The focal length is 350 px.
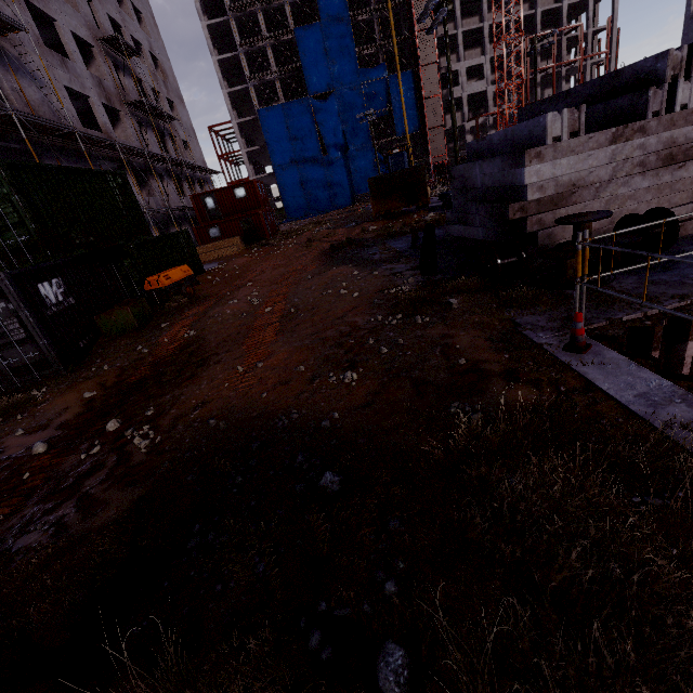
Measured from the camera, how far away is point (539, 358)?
14.9 ft

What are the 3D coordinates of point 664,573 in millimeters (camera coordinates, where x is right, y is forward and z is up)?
(1962, 2139, -1400)

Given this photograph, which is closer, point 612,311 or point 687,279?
point 612,311

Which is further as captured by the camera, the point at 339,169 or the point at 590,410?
the point at 339,169

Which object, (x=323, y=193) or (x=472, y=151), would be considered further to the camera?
(x=323, y=193)

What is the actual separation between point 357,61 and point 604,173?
57.9m

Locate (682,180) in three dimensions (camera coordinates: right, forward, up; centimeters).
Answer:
(686, 707, 339)

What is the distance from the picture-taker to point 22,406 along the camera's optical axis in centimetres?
711

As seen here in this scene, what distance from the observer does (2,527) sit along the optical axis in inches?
163

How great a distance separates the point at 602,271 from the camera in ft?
21.0

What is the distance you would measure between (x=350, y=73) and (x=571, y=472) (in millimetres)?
63020

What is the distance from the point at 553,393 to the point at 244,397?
4.22 m

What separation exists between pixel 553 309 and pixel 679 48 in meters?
5.33

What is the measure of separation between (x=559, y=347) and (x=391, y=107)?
60.7 metres

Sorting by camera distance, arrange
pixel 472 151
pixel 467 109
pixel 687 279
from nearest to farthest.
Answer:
pixel 687 279 → pixel 472 151 → pixel 467 109

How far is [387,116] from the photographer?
56.1 m

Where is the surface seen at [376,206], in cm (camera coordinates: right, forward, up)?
(202, 2352, 952)

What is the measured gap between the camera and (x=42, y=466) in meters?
5.11

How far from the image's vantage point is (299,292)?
10352mm

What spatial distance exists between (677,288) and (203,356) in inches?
335

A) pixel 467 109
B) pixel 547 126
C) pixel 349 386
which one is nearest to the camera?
pixel 349 386

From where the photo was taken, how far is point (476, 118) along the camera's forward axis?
52.5 meters

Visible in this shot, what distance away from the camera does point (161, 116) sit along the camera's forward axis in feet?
105
